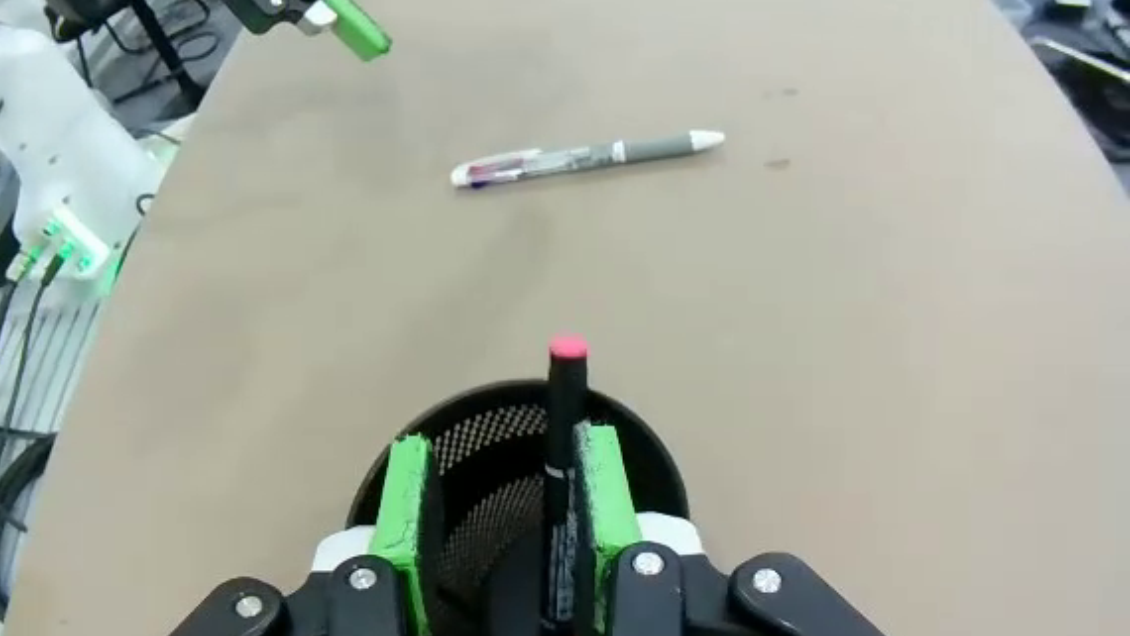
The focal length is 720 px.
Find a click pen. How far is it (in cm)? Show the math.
Pixel: (583, 159)
Edges: (450, 177), (724, 135)
Size in the image = sqrt((724 - 450)^2 + (177 - 135)^2) = 277 px
True size ≈ 14.2 cm
Depth = focal length * true size / size in the image = 720 * 14.2 / 277 = 36.9 cm
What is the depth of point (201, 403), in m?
0.341
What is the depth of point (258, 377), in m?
0.340
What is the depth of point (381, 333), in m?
0.333
